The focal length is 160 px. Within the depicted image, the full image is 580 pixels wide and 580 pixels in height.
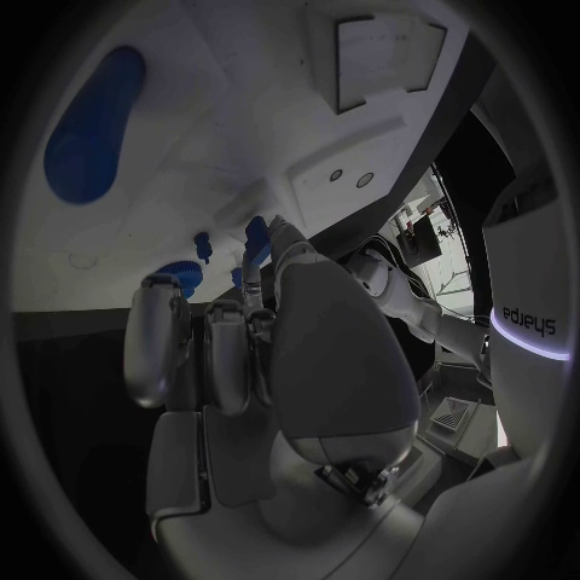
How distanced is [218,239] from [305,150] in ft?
0.34

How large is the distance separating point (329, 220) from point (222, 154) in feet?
0.61

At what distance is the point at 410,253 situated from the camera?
1.35 meters

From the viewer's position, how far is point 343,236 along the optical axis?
0.36 metres

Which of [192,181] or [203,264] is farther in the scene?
[203,264]

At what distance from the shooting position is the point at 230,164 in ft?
0.28

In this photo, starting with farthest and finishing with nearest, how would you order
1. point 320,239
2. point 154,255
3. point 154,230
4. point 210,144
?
point 320,239
point 154,255
point 154,230
point 210,144

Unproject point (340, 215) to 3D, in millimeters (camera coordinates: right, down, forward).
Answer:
(83, -91, 231)

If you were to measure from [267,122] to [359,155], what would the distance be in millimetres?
88

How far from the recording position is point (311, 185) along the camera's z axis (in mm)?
131

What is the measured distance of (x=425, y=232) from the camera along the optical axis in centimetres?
114.0

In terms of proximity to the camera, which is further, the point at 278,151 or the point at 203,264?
the point at 203,264

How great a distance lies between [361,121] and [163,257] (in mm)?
190

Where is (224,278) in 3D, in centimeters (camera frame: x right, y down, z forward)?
(-9.8, -1.4, 24.8)

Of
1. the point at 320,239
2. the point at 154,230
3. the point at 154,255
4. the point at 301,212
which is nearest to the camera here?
the point at 154,230

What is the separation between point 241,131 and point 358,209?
22.4cm

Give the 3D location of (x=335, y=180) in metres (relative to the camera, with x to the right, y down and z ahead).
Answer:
(0.047, -0.083, 0.137)

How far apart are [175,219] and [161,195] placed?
24 millimetres

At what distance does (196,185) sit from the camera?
8.5 centimetres

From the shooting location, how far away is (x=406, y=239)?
1341 millimetres

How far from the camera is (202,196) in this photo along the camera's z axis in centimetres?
9.5

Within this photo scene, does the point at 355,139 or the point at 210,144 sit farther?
the point at 355,139

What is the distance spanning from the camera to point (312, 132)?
8.8 cm
